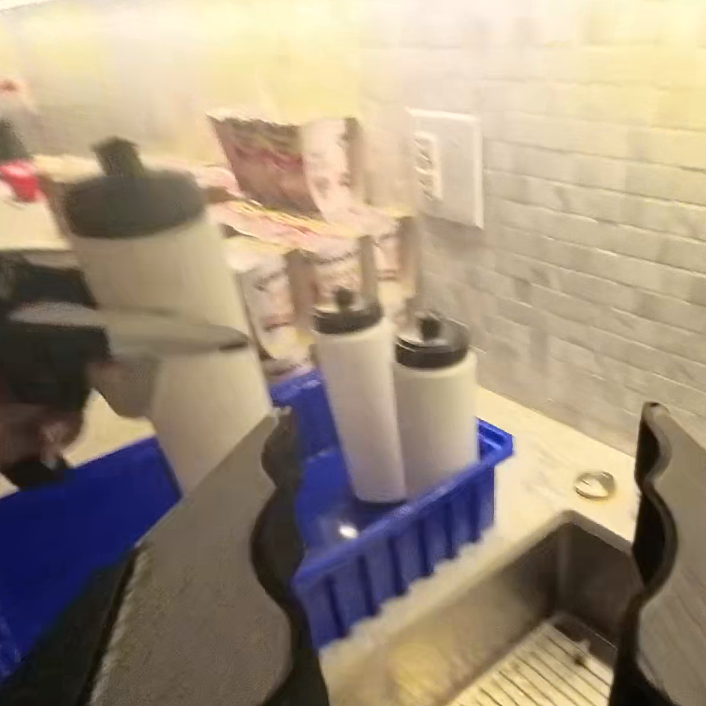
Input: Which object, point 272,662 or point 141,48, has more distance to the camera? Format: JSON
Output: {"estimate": "point 141,48"}
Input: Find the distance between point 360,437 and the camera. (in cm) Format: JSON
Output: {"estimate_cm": 60.4}
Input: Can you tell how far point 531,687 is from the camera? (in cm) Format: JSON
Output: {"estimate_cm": 57.1}
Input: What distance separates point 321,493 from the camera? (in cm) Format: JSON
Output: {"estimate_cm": 67.5}
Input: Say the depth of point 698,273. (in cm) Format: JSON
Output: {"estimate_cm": 52.0}
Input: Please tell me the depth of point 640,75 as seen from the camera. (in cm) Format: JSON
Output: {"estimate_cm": 52.3}
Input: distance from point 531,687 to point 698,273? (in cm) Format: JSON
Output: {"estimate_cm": 45.3}
